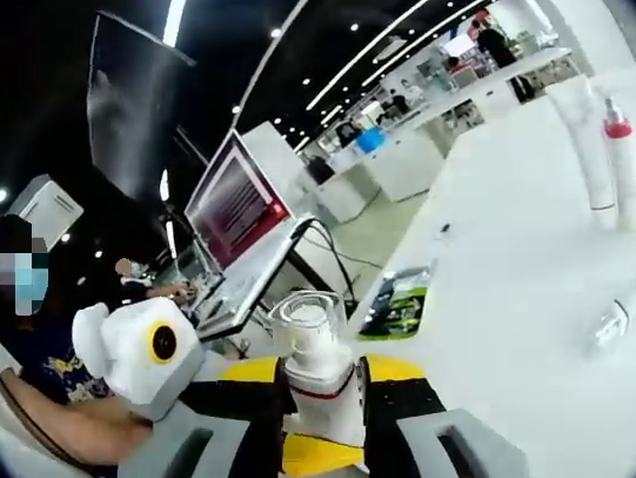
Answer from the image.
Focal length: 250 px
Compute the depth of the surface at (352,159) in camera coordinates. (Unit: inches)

131.1 inches

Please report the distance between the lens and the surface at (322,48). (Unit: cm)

341.1 centimetres

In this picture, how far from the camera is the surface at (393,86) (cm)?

488.5 centimetres

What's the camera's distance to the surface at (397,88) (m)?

4.847 metres

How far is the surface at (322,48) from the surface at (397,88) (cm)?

229.5 centimetres

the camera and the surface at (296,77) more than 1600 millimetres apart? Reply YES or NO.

YES

